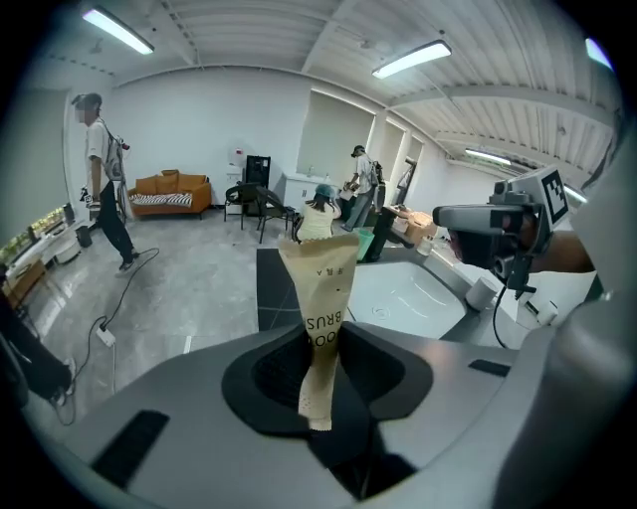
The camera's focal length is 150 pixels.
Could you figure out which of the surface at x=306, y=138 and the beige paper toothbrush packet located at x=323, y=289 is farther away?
The surface at x=306, y=138
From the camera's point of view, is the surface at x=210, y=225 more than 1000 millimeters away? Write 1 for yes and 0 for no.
1
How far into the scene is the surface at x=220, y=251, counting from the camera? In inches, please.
60.2 inches
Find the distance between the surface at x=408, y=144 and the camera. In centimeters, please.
309.7 centimeters
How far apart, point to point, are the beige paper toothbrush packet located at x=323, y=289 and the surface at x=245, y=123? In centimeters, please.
313.8 centimeters
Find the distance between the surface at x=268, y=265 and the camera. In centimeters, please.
37.3 centimeters
